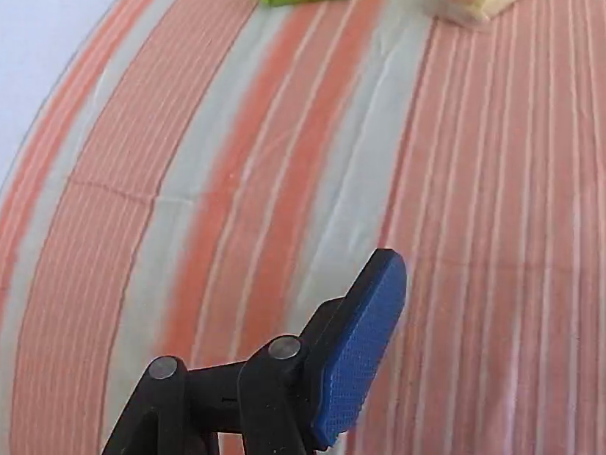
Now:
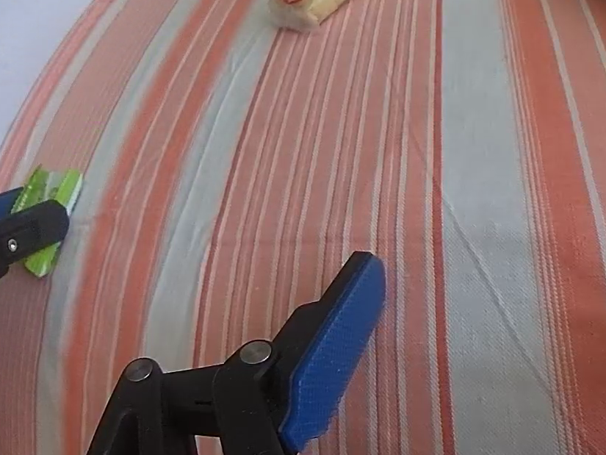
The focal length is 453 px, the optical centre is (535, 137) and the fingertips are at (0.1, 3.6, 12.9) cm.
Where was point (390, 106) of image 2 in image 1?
[580, 133]
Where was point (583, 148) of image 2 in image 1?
out of view
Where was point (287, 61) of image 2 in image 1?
[452, 57]
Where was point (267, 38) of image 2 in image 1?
[421, 25]
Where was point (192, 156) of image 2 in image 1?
[339, 146]
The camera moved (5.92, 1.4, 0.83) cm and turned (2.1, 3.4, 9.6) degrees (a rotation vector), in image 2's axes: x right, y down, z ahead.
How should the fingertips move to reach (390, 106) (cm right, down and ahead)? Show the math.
Same point in image 1: (580, 133)
Lens distortion: small
Without the rotation = (580, 133) rotated by (-2.1, -3.4, -9.6) degrees = (553, 144)
Parallax in x = 553 − 390 = 163 px
Pixels from centre = 553 − 535 = 18 px
Depth = (focal length × move right − pixels from centre × move ahead) ÷ parallax = (453 × 5.92 − 18 × 0.83) ÷ 163 = (2681.76 − 14.94) ÷ 163 = 2666.82 ÷ 163 = 16.4 cm
Right of the camera ≈ -5.4 cm
Down from the camera ≈ -1.2 cm
From the fingertips = (right, down, depth) − fingertips = (-5.4, -1.2, 16.4) − (0.1, 3.6, 12.9) = (-5.5, -4.8, 3.5) cm
Between the fingers? no
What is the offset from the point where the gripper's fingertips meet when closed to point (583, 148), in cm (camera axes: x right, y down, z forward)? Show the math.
Same point in image 1: out of view, so can't triangulate
Depth ≈ 14.5 cm
Right of the camera = (x − centre x) × depth ÷ focal length = (583 − 535) × 14.5 ÷ 453 = 1.5 cm
Down from the camera = (y − centre y) × depth ÷ focal length = (148 − 137) × 14.5 ÷ 453 = 0.4 cm
From the fingertips = (right, down, depth) − fingertips = (1.5, 0.4, 14.5) − (0.1, 3.6, 12.9) = (1.4, -3.2, 1.6) cm
Between the fingers? no
